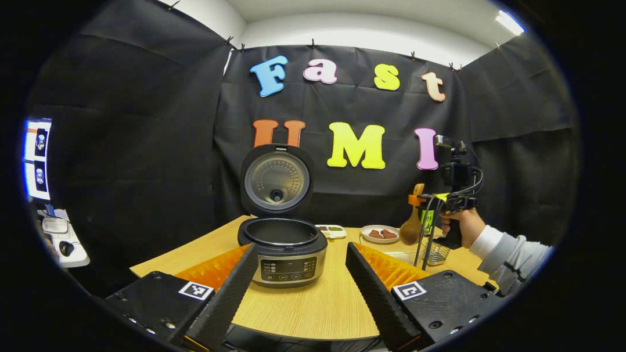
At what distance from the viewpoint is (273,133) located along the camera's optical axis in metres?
1.029

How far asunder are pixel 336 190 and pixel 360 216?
0.228 m

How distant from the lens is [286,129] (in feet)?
3.369

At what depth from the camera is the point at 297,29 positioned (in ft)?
3.745

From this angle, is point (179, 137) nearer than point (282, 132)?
Yes

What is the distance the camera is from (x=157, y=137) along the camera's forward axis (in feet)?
2.123

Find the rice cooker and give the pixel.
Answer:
(288, 257)

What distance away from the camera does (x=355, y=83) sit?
3.321 feet

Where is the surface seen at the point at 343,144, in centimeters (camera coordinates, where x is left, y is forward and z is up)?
(-17.3, 102.2, 20.1)

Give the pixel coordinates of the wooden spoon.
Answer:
(410, 227)

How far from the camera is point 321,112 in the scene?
1.022 meters

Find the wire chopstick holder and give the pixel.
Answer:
[434,250]

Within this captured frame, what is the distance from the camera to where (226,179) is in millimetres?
1042

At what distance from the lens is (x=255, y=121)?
102.8 cm

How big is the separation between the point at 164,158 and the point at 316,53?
1.203m

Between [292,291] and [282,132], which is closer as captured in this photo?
[292,291]

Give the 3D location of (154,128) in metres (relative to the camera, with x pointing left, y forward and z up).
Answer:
(0.764, 0.624, 0.246)

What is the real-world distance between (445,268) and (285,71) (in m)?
1.407

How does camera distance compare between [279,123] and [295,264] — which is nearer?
[295,264]

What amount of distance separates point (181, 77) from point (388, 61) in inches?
52.91
